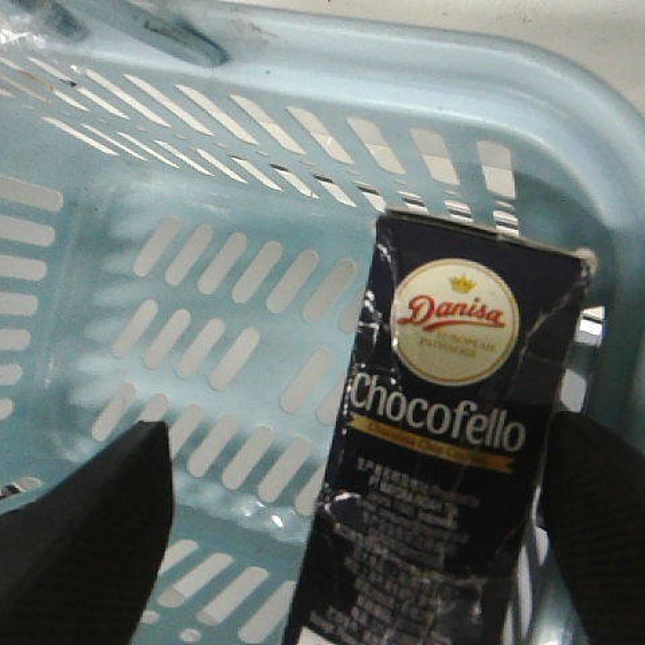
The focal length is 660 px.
I need the distance from the fingertips to the cookies at x=442, y=444. Report lengths in inches. It's 0.7 inches.
What's the distance from the claw tips to the basket at x=126, y=269 (inches)? About 9.2 inches straight-line.
